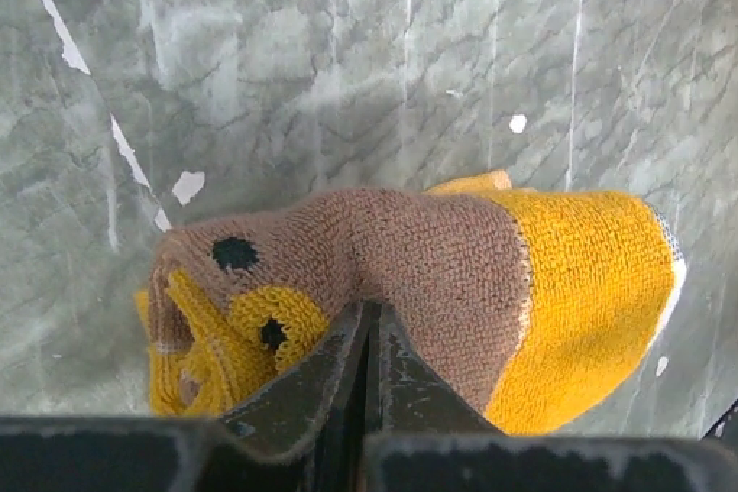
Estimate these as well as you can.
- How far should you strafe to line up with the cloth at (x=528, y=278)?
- right: 0.037 m
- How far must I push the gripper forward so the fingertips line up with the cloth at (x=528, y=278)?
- roughly 0.006 m
